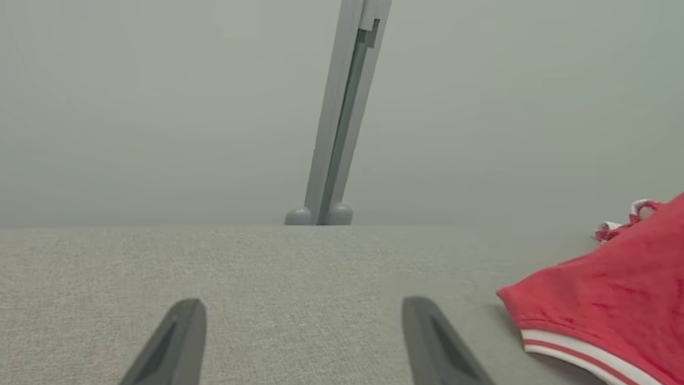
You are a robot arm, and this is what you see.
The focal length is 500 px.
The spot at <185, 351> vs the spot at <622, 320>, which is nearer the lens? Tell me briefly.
The spot at <185, 351> is closest.

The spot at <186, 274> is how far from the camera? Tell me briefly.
I'd estimate 0.314 meters.

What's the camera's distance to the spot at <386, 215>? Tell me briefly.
It's 0.818 meters away.

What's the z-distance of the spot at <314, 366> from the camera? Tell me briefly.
0.252 meters, roughly.

